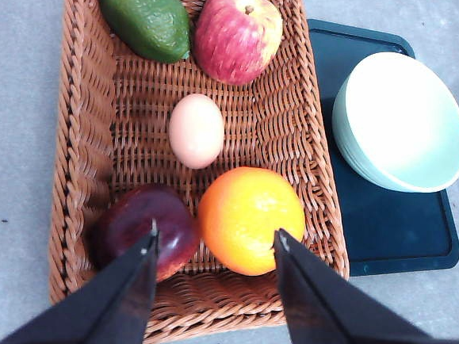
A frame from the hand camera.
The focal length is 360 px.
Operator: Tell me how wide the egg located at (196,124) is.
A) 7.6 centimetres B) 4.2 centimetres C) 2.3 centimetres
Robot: B) 4.2 centimetres
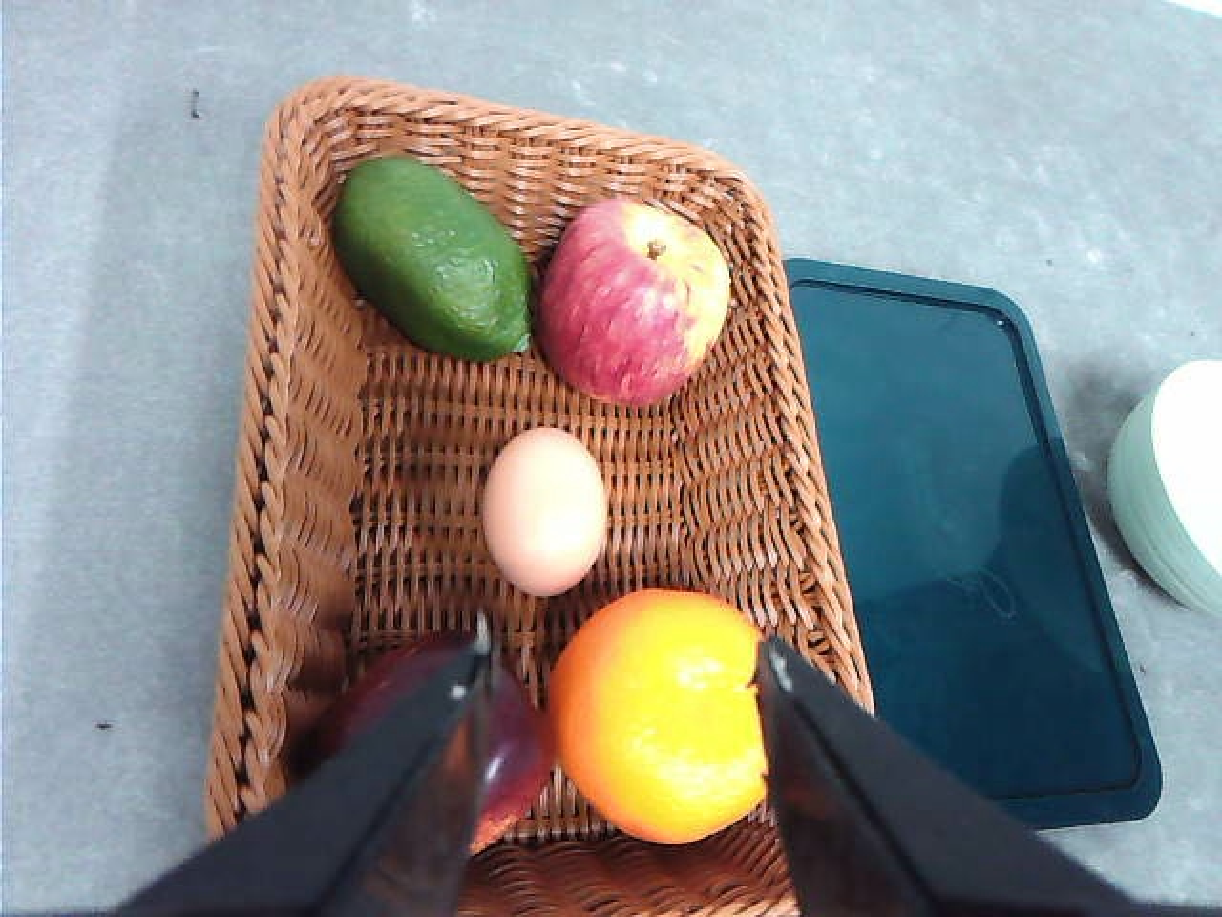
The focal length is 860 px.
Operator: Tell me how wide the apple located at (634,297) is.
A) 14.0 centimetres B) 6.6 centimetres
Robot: B) 6.6 centimetres
